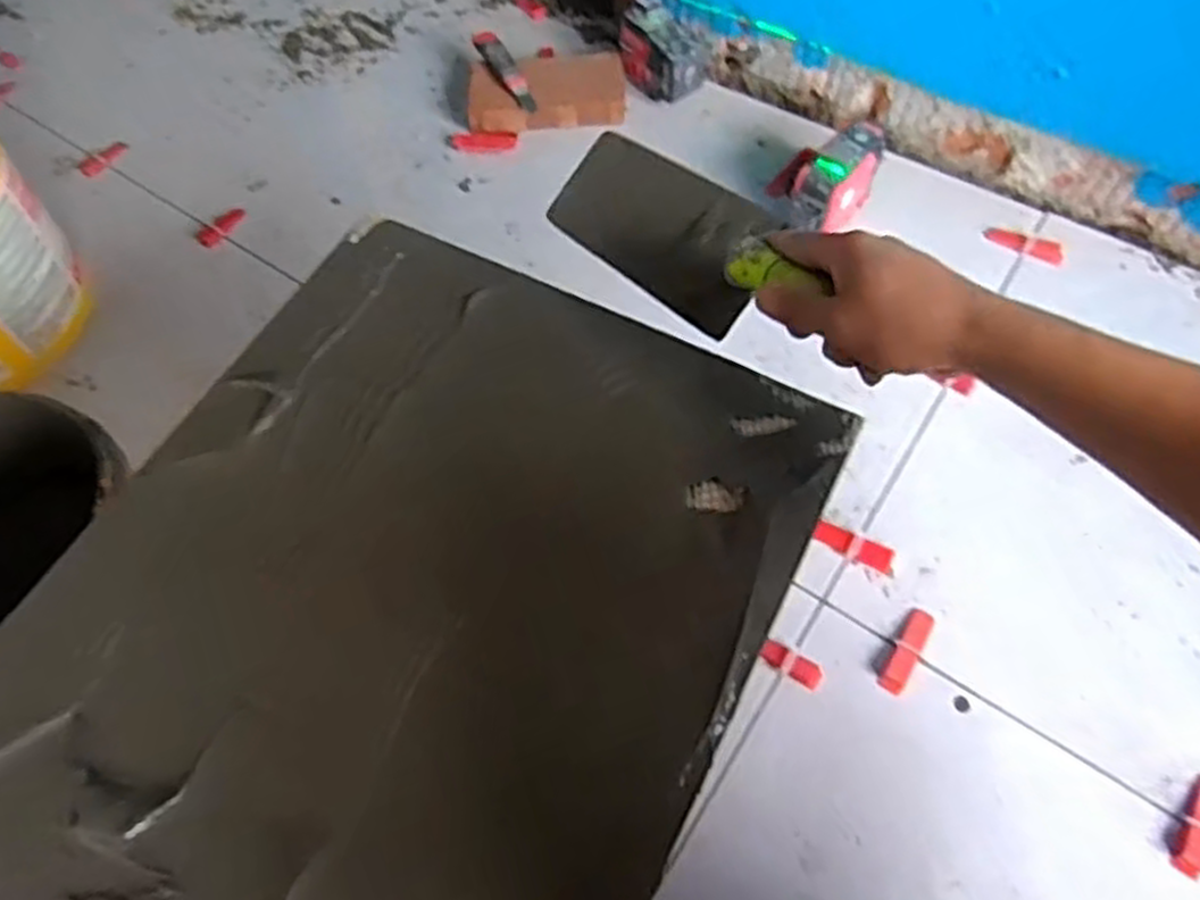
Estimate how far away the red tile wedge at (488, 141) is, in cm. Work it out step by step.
Endpoints: (448, 142), (517, 144)
Real size ~ 9.8 cm
Apparent size = sqrt((517 - 448)**2 + (144 - 142)**2) = 69 px
Focal length ~ 870 px
Distance from the camera = focal length * real size / apparent size = 870 * 9.8 / 69 = 123.6 cm
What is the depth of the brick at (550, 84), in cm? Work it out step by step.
Endpoints: (465, 99), (626, 88)
Real size ~ 23.2 cm
Apparent size = sqrt((626 - 465)**2 + (99 - 88)**2) = 161 px
Distance from the camera = focal length * real size / apparent size = 870 * 23.2 / 161 = 125.4 cm
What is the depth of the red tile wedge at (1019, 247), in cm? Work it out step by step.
Endpoints: (984, 232), (1064, 256)
Real size ~ 10.4 cm
Apparent size = sqrt((1064 - 984)**2 + (256 - 232)**2) = 84 px
Distance from the camera = focal length * real size / apparent size = 870 * 10.4 / 84 = 107.7 cm
